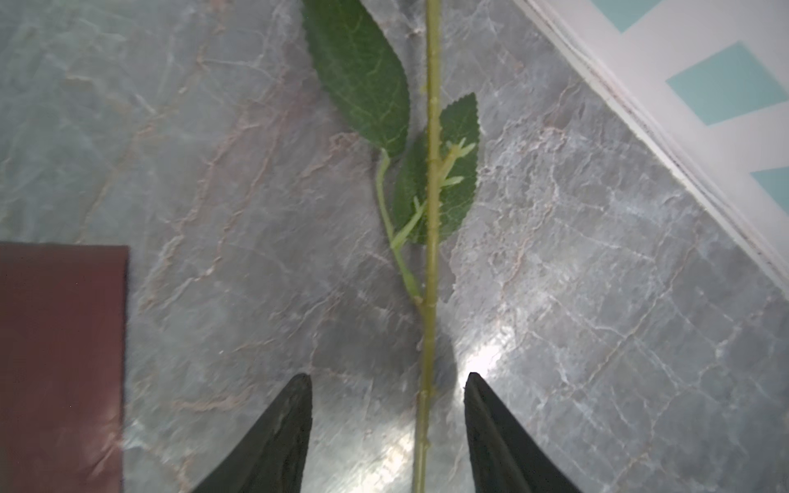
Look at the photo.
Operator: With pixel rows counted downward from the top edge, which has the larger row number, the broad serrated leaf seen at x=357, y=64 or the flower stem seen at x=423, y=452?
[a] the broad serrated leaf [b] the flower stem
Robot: b
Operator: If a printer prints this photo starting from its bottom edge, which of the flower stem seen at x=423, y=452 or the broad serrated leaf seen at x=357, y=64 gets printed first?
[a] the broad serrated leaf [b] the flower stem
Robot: b
